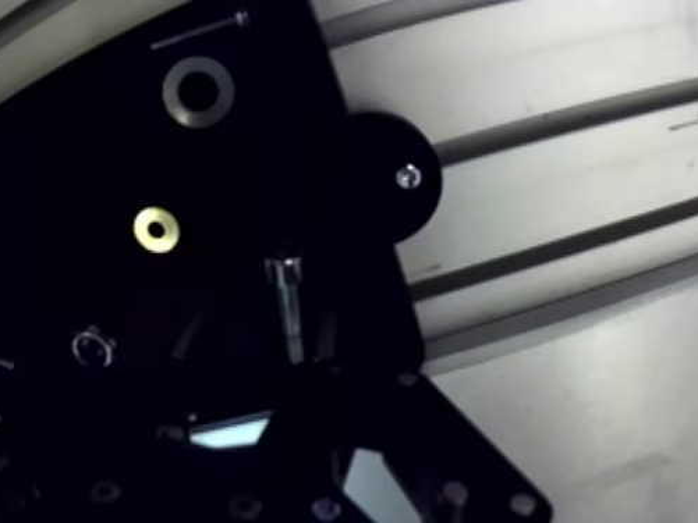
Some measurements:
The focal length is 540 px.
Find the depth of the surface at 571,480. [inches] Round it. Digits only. 10
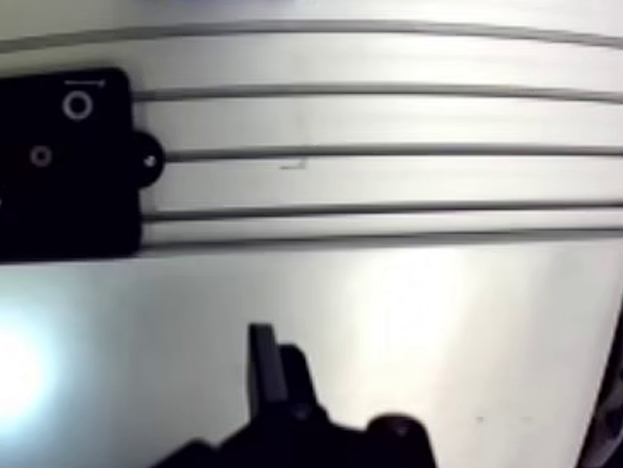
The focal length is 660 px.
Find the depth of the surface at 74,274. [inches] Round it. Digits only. 20
